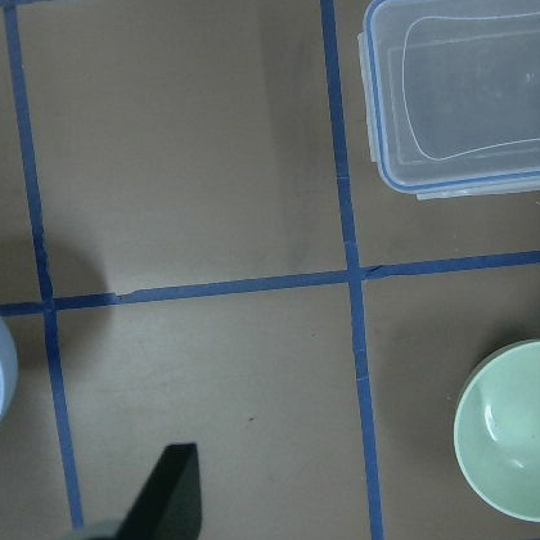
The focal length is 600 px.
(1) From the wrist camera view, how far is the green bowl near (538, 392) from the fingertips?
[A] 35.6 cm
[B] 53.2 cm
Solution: [A] 35.6 cm
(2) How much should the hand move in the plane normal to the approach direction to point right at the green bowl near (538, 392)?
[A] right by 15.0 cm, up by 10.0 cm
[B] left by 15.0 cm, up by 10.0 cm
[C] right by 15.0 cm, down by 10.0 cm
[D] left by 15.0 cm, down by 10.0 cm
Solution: [C] right by 15.0 cm, down by 10.0 cm
